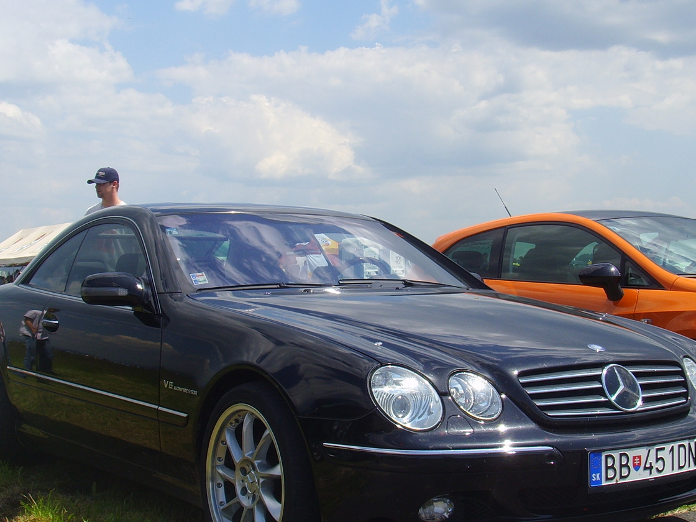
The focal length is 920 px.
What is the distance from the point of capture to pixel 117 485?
491 cm

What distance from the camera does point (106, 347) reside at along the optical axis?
14.1ft

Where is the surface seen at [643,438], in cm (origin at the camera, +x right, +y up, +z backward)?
(105, -63, -326)

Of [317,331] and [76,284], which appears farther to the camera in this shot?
[76,284]

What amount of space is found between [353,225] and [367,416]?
84.0 inches

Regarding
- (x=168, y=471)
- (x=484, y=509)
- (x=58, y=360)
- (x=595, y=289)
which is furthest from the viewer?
(x=595, y=289)

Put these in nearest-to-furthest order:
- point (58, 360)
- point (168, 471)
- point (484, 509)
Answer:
1. point (484, 509)
2. point (168, 471)
3. point (58, 360)

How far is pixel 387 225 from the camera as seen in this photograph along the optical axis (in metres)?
5.36

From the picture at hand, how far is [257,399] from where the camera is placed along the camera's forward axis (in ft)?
11.0

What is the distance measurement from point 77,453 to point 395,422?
7.41 ft

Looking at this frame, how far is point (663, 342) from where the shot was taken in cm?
387

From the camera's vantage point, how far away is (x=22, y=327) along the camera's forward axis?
5156mm

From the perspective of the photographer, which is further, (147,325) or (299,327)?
(147,325)

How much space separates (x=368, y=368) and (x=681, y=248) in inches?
152

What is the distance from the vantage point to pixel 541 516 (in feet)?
10.1

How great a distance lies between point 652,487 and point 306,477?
4.06 feet

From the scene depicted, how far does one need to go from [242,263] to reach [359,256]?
662 millimetres

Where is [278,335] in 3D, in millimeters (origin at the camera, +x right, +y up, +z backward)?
(-256, -275, -3422)

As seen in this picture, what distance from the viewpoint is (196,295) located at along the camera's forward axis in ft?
13.2

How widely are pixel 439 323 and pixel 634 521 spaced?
1.31 metres

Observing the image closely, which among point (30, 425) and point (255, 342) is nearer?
point (255, 342)

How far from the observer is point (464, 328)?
359cm

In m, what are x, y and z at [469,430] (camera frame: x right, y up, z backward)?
(0.40, -0.55, -3.01)
